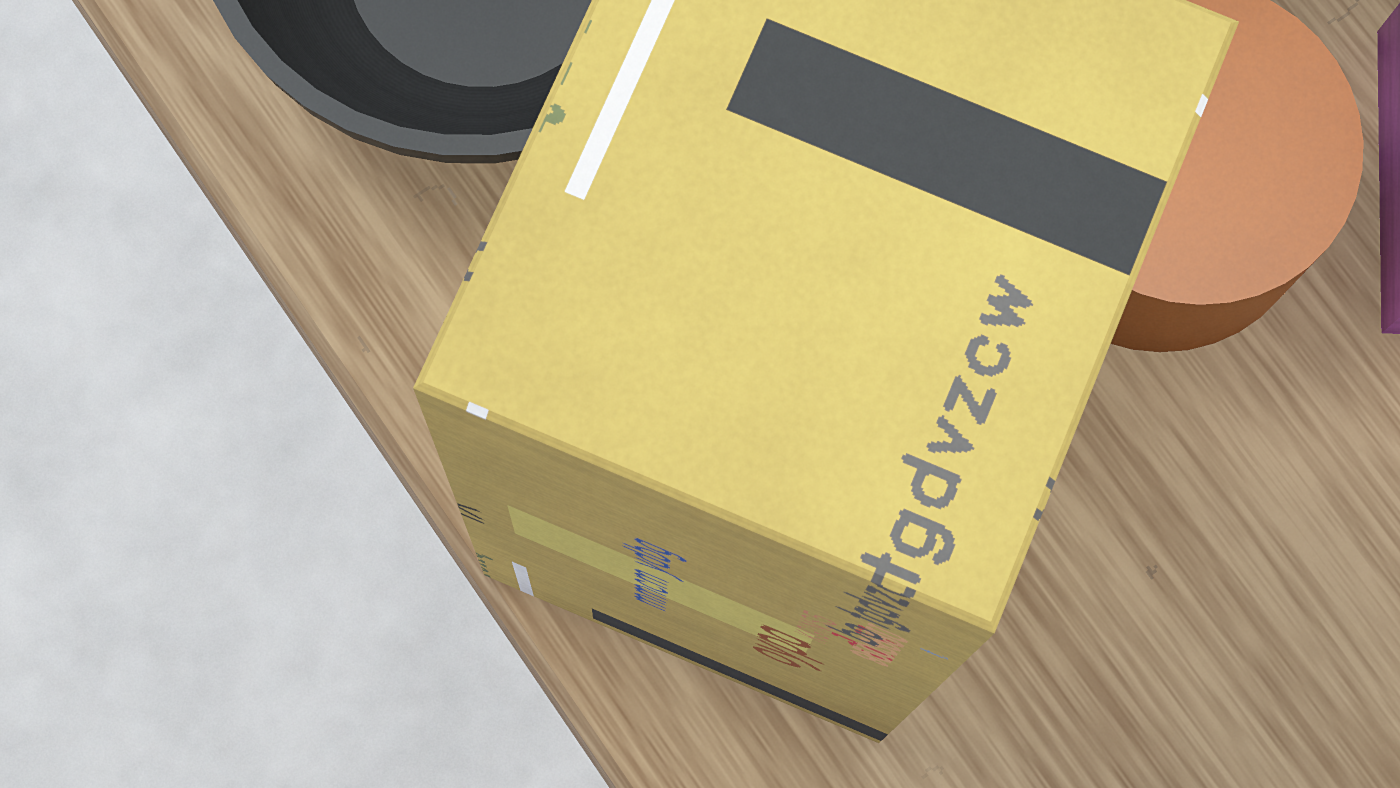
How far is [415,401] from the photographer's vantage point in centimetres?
38.6

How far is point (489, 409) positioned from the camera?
0.26 meters

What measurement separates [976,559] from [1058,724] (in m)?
0.13

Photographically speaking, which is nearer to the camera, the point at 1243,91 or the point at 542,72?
the point at 1243,91

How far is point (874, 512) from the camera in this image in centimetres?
25.6

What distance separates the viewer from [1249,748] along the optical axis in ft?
1.24

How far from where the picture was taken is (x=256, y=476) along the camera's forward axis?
1167mm

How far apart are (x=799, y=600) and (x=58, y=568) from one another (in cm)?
92.2

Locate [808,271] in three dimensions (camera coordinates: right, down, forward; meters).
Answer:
(0.011, -0.012, 0.262)

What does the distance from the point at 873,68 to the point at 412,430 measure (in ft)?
0.46

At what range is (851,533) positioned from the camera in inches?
10.07

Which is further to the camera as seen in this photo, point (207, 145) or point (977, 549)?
point (207, 145)

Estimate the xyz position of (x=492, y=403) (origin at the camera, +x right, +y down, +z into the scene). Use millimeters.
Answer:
(-21, 1, 258)

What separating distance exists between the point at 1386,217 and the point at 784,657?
4.96 inches

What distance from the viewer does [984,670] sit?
0.38 metres

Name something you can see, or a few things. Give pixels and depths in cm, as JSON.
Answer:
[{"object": "box", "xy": [808, 321], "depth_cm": 26.0}]

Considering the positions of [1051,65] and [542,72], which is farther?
[542,72]

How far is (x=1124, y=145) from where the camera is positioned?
0.870ft
